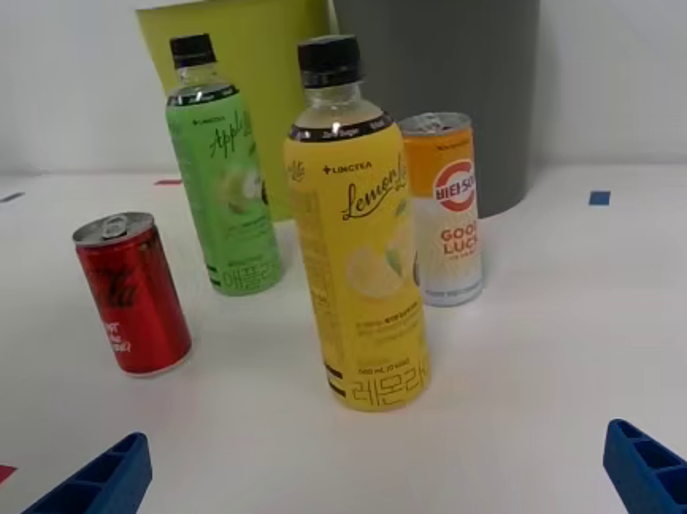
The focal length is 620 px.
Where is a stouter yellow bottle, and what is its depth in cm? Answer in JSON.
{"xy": [359, 233], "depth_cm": 31.6}
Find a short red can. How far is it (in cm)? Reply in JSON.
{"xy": [134, 291], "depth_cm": 40.4}
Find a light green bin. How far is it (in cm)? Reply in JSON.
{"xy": [246, 59], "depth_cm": 58.2}
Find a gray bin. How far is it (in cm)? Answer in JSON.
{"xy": [452, 65], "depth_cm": 53.2}
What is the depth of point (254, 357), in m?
0.44
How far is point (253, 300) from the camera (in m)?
0.52
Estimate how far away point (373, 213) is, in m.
0.31
